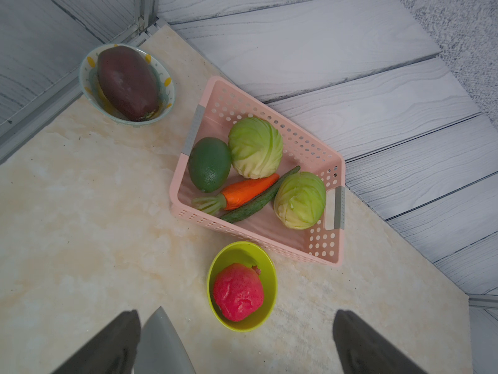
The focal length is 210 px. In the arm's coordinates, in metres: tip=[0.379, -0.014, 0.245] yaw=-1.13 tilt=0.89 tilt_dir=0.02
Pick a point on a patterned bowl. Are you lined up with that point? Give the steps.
Patterned bowl: pixel (86, 75)
Going straight down, the gripper lands at: (155, 284)
Offset right in the picture ≈ -0.119 m
Offset up in the picture ≈ 0.243 m
Picture right, in the arm's axes = (cos(yaw), sin(yaw)) = (cos(-1.13), sin(-1.13)) = (0.427, -0.904)
Picture up, in the arm's axes = (-sin(yaw), cos(yaw)) = (0.904, 0.427)
Move = offset right × picture right + offset up × picture up = -0.119 × (0.427, -0.904) + 0.243 × (0.904, 0.427) = (0.169, 0.211) m
Goal = tip + move = (0.379, -0.014) + (0.169, 0.211) = (0.548, 0.197) m
Distance to move = √(0.169² + 0.211²) = 0.270 m
Lined up (within 0.02 m)? 0.270 ≥ 0.02, so no
